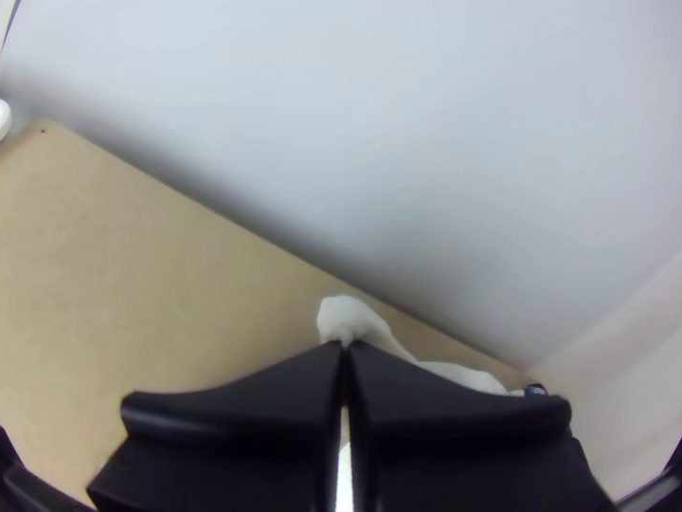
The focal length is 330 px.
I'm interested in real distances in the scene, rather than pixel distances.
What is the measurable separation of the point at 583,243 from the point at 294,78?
728 millimetres

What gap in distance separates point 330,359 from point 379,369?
0.050ft

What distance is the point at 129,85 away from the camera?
1.310 ft

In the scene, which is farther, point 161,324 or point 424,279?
point 424,279

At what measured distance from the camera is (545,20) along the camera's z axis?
13.09 inches

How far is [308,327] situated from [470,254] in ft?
1.431

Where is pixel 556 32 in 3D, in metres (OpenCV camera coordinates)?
(0.339, -0.357, 0.342)

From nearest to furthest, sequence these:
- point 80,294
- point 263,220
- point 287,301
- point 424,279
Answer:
point 80,294 < point 287,301 < point 263,220 < point 424,279

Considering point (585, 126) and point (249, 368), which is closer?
point (249, 368)

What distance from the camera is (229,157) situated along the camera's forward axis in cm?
49.9

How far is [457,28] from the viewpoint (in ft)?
1.193

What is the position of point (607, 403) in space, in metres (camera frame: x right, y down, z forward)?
(1.051, 0.575, 0.868)

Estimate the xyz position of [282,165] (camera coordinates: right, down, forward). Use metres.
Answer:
(-0.095, -0.147, 0.512)

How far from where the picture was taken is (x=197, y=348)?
248 millimetres

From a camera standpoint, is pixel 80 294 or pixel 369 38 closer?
pixel 80 294

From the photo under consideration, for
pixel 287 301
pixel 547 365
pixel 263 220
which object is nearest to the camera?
pixel 287 301

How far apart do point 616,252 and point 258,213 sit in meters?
0.916

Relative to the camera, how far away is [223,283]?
1.020 ft

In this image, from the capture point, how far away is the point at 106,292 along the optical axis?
8.56 inches

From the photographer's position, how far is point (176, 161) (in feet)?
1.631

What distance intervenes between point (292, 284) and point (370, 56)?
33.0 centimetres

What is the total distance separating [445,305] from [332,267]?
0.305m

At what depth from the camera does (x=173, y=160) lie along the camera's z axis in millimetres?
496
